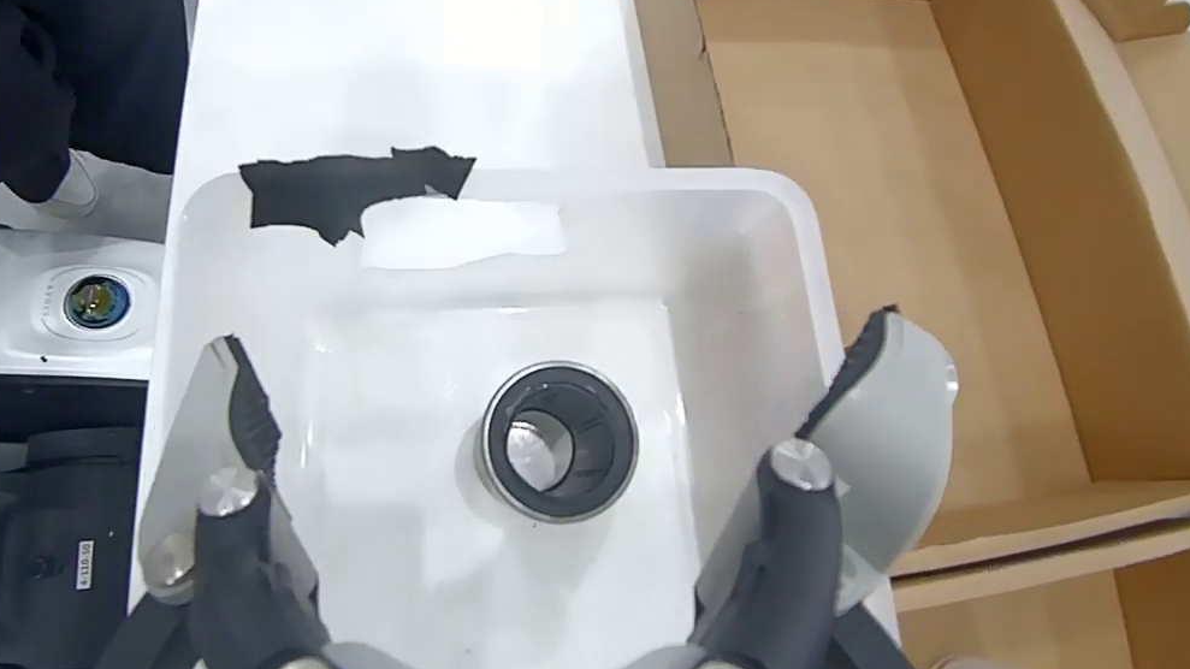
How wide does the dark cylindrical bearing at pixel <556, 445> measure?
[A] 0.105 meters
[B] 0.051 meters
B
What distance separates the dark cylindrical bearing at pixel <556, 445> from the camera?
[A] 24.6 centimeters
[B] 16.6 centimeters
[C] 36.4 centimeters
A
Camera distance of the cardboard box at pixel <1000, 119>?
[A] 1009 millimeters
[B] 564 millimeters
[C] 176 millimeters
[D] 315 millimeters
D
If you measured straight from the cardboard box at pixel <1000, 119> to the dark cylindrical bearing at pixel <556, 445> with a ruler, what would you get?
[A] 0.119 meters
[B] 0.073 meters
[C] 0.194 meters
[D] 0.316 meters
D
